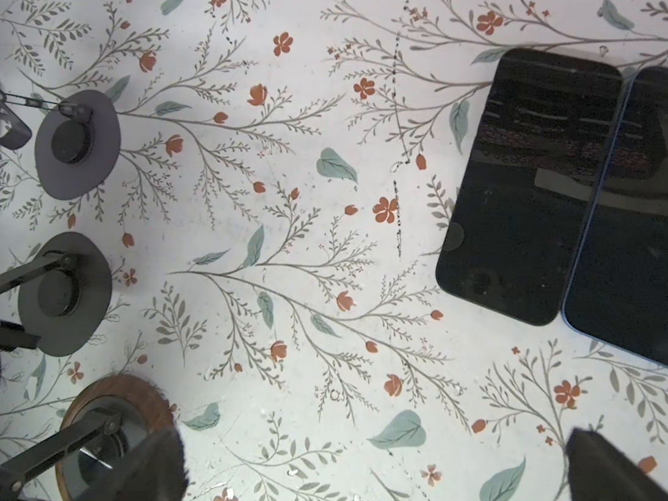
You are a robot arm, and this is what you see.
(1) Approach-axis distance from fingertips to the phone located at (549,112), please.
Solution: 18.5 centimeters
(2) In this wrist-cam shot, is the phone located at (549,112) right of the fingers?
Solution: Yes
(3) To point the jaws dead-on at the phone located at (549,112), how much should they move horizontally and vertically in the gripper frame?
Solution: 10.2 centimeters right; 3.4 centimeters up
